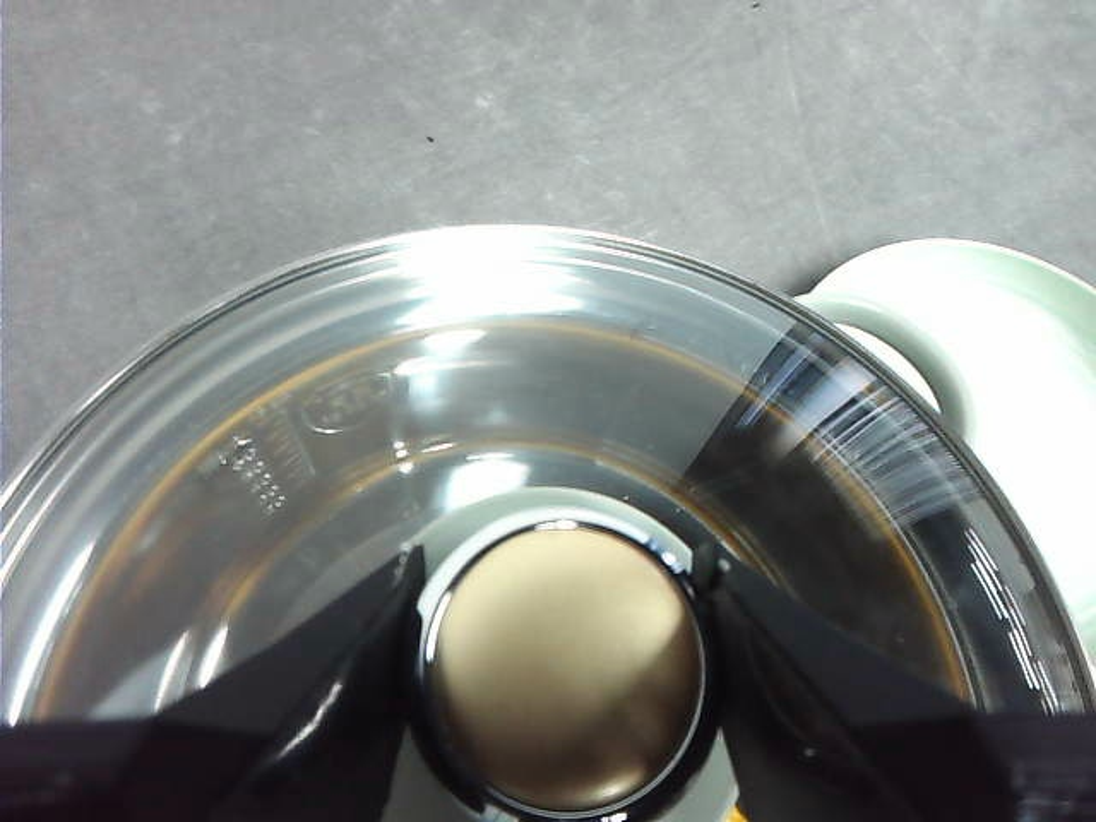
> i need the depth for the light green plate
~37.5 cm.
